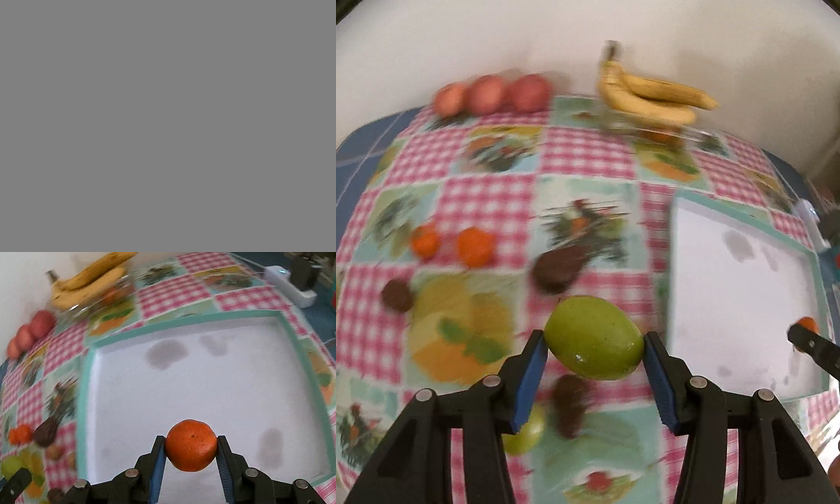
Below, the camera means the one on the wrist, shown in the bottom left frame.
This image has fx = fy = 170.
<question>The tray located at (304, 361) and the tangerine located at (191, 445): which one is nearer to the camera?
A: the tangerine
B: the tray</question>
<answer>A: the tangerine</answer>
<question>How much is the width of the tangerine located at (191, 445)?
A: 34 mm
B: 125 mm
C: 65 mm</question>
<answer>A: 34 mm</answer>
